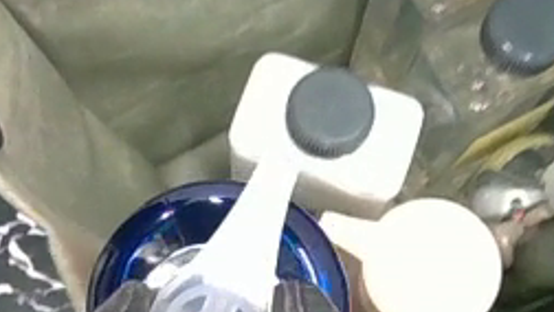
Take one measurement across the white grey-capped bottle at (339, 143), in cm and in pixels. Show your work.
Actual size ~ 7.5 cm
Edge pixels: (238, 103), (407, 171)
Size in the image = sqrt((407 - 238)**2 + (171 - 103)**2) = 182 px
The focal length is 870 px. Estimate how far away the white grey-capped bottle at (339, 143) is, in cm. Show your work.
Distance from the camera = focal length * actual size / size in the image = 870 * 7.5 / 182 = 35.9 cm
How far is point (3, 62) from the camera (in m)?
0.256
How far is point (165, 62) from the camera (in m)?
0.378
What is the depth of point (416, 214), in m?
0.304
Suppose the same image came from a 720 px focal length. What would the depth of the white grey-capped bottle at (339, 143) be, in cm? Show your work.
Distance from the camera = focal length * actual size / size in the image = 720 * 7.5 / 182 = 29.7 cm
